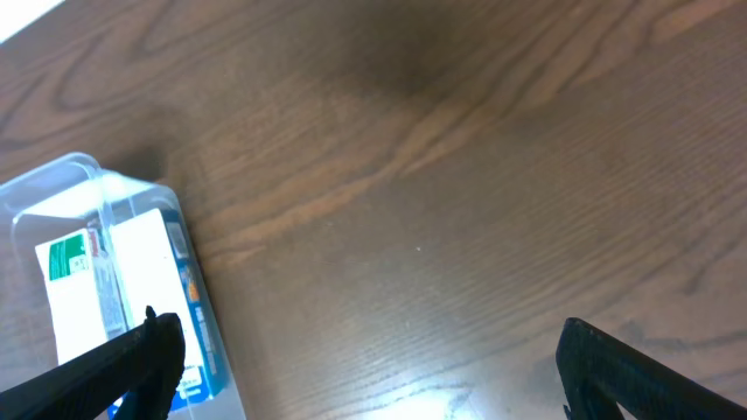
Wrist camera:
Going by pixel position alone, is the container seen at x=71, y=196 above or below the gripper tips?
The container seen at x=71, y=196 appears above the gripper tips in the picture.
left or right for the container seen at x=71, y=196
Going by the photo, left.
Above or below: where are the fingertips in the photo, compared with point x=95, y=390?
In the photo, the fingertips are above point x=95, y=390.
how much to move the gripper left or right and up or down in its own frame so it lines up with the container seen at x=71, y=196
Move the gripper 0.26 m left and 0.05 m down.
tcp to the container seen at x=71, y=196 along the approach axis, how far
The container seen at x=71, y=196: 0.22 m.
